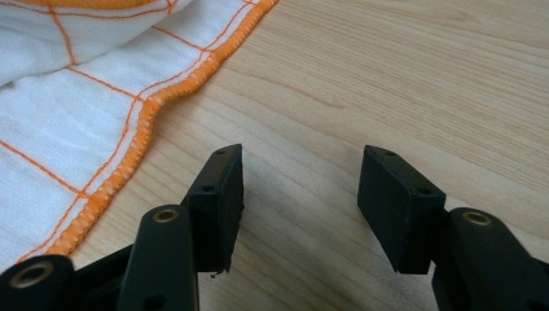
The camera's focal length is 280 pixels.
Q: Point x=356, y=233 or point x=392, y=25: which one is nearer the camera?
A: point x=356, y=233
Q: Can you tell how far point x=196, y=68 is from the camera in inches? No need to be exact.
A: 6 inches
Q: depth from camera for point x=348, y=189
Use inches. No need to be exact.
A: 4 inches
Q: How far from the camera would you say point x=442, y=130 is in inches? No need to be exact.
A: 5 inches
Q: Camera-wise, point x=91, y=105 or point x=280, y=192, which is closer?
A: point x=280, y=192
Q: How far would I have to move to get from point x=392, y=25 to point x=356, y=233 in a straight line in inches? No need to be exact.
A: 5 inches
Q: Measure the straight-line distance from point x=280, y=192 to point x=348, y=189. Use inches. No need to be exact.
A: 1 inch
